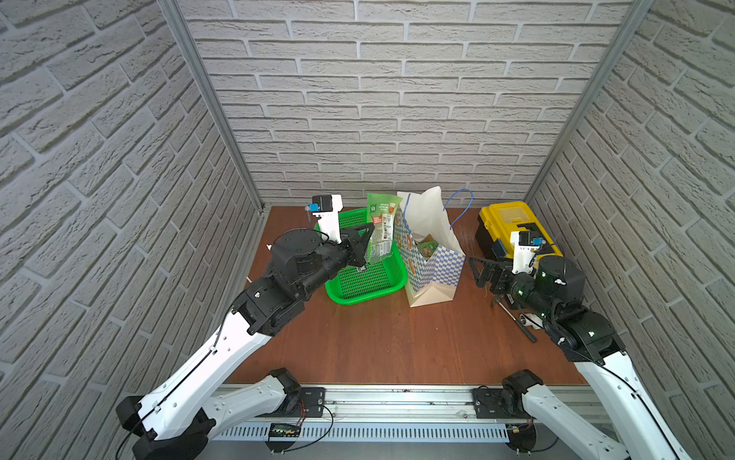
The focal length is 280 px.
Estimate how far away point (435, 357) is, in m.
0.836
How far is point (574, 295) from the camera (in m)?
0.472
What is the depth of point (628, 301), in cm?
74.6
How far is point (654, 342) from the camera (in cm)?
67.7
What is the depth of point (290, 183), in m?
1.175
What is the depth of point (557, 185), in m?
1.049
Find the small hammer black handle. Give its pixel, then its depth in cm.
(498, 298), 94.5 cm
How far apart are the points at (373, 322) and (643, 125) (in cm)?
91.5
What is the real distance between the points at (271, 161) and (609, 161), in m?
1.131
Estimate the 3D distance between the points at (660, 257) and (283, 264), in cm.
84.6
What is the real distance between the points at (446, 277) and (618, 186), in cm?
53.8
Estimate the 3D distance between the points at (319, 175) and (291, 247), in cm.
78.8
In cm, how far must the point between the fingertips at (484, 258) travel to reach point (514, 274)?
10.7
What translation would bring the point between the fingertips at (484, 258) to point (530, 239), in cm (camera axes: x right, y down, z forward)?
4.6, -5.1, -12.3
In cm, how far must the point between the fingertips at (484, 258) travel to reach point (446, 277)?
18.4
